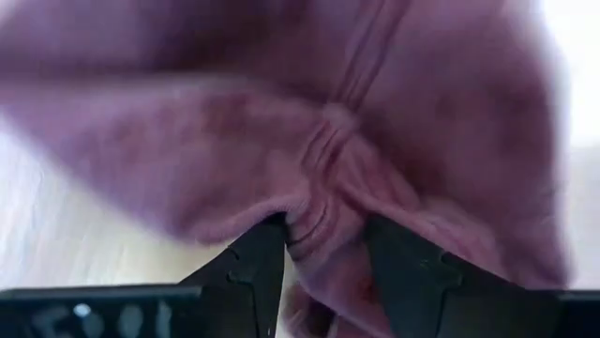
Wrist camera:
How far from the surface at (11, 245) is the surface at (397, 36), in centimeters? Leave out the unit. 20.1
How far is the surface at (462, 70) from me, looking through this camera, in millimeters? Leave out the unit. 147
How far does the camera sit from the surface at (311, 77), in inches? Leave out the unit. 5.9
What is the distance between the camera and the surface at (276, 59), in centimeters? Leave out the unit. 14.8
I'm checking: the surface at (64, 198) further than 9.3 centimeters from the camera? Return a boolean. true
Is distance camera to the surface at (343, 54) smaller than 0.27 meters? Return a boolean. true
